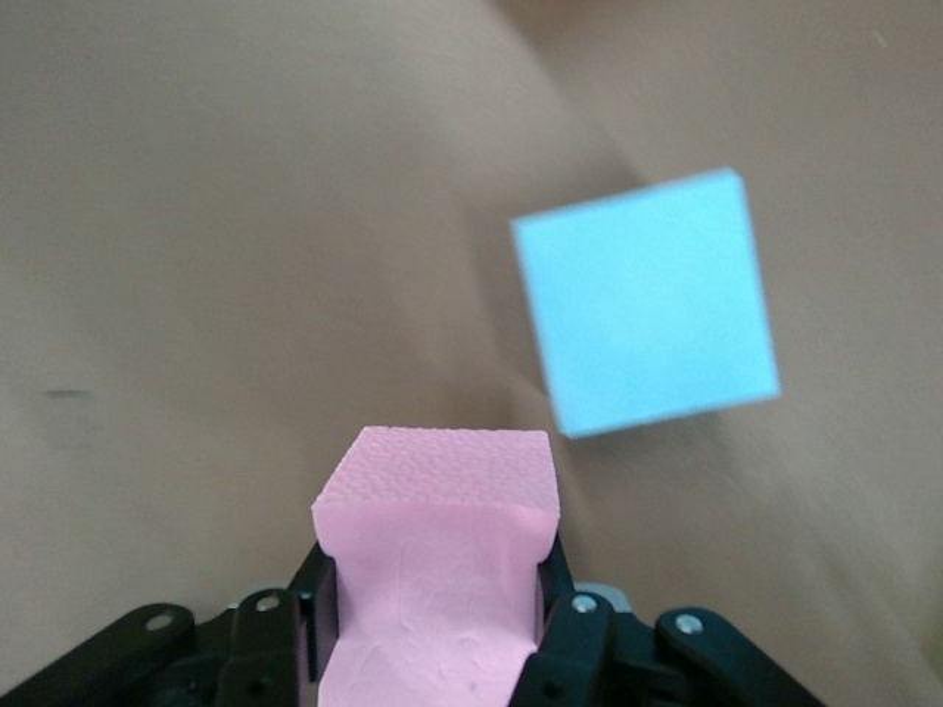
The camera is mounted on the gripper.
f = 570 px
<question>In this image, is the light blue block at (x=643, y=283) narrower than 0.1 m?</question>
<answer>Yes.</answer>
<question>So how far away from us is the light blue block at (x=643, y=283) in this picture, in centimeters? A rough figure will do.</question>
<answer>Approx. 15 cm.</answer>
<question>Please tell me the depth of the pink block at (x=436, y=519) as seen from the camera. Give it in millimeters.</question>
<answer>Approx. 134 mm.</answer>
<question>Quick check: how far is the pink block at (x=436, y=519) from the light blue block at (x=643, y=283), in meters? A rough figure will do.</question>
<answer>Approx. 0.08 m.</answer>
